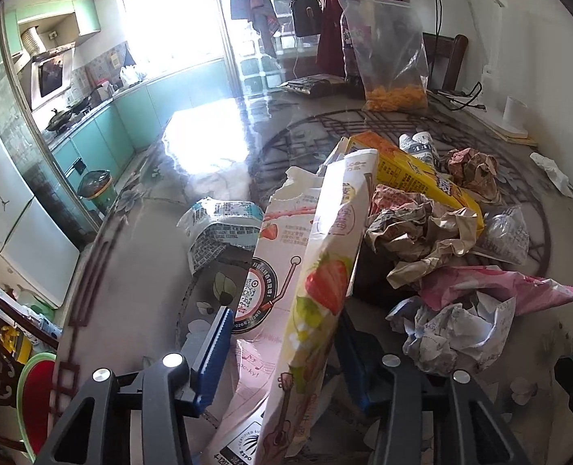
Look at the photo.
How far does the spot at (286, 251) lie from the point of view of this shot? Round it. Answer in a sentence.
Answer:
The range from the camera to the spot at (286, 251) is 13 cm.
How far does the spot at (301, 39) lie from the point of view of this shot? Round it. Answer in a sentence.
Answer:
The range from the camera to the spot at (301, 39) is 83 cm.
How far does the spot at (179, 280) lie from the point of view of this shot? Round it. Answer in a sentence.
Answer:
The range from the camera to the spot at (179, 280) is 21 cm.
